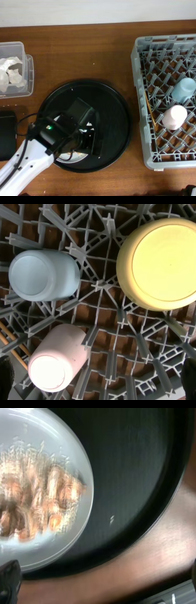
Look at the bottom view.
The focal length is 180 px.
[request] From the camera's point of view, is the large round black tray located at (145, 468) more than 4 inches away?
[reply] yep
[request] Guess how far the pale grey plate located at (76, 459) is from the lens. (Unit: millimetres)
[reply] That's 216 millimetres.
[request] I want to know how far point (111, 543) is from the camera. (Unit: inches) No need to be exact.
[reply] The depth is 10 inches.
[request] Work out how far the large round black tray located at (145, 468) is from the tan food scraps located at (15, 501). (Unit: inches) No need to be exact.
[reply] Around 6 inches.
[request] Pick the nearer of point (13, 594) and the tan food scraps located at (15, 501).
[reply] The nearer one is point (13, 594).
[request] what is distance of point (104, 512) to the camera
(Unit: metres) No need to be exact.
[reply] It's roughly 0.24 metres from the lens.
